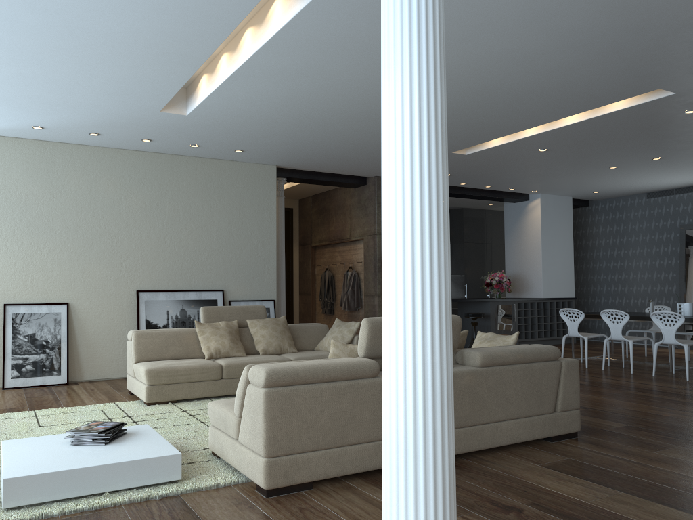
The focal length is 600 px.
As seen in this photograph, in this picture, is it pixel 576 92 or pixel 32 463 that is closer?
pixel 32 463

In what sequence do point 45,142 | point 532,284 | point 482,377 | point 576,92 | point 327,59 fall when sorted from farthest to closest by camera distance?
point 532,284, point 45,142, point 576,92, point 327,59, point 482,377

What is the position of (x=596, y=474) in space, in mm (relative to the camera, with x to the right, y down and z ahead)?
(1503, 1292, 3608)

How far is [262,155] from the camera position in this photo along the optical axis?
833 cm

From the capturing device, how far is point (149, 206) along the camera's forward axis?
8.03m

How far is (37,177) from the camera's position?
7.37 metres

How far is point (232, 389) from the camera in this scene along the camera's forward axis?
6213 mm

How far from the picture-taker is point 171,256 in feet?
26.7

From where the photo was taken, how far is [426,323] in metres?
1.43

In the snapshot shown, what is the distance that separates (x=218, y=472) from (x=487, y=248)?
1135cm

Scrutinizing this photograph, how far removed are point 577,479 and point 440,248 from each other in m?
2.70

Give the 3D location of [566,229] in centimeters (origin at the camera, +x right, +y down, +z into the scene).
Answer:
(446, -61, 1218)

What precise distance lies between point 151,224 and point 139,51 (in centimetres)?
367

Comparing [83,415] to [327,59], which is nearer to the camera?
[327,59]

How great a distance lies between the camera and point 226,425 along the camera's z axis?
3.76m

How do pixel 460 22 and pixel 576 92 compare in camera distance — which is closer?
pixel 460 22

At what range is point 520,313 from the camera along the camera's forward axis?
11602 mm

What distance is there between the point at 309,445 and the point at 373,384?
0.53m

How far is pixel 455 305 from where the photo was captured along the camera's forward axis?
44.4ft

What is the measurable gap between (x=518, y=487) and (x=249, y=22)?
3.93 m

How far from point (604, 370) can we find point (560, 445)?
14.5ft

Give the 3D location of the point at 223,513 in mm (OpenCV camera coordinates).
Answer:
(-620, 1278, 3027)

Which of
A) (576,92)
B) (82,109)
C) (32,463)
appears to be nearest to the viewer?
(32,463)
